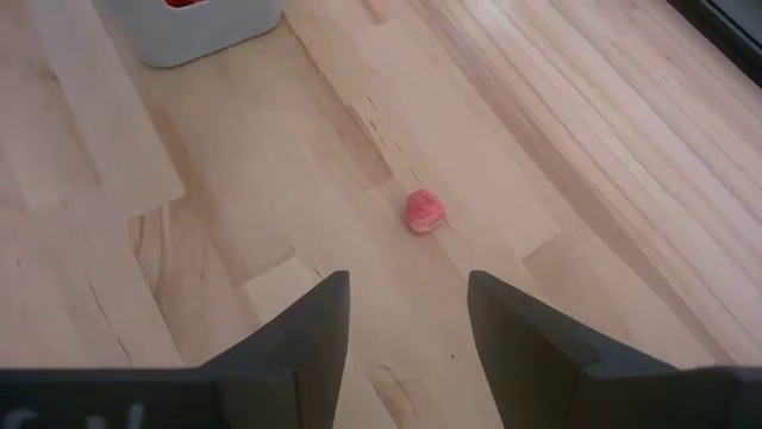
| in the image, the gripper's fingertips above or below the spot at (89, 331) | above |
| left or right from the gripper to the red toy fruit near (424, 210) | right |
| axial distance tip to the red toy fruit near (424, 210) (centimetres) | 16.0 |
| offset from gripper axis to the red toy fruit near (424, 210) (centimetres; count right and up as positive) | [2.1, -3.6] |
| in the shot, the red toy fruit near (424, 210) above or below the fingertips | above |
